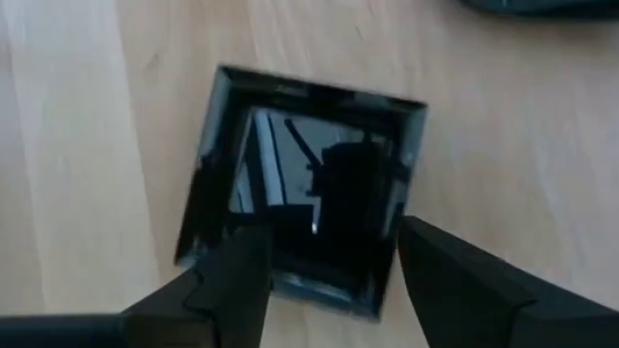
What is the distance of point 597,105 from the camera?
11.4 centimetres

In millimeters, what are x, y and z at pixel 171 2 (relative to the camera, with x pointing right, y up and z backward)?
(-49, 61, -130)

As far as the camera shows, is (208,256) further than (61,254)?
No

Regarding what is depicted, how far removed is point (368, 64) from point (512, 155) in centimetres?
5.3

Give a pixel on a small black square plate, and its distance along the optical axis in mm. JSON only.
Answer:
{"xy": [305, 178], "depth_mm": 117}

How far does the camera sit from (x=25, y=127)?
0.447ft

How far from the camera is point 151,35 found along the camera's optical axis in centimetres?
13.1

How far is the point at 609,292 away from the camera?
0.114 meters

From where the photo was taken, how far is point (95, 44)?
0.133 meters

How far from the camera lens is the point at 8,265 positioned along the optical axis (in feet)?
0.447

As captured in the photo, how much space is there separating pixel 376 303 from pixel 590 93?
9.0 centimetres

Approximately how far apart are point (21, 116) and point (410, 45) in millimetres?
143

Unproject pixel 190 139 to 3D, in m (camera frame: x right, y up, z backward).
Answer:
(-0.041, 0.012, -0.129)

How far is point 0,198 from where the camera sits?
0.137 meters

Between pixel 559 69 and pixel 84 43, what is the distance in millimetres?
161

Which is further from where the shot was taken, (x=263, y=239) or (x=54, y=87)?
(x=54, y=87)

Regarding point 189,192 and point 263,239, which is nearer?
point 263,239

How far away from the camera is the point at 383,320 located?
0.398 ft
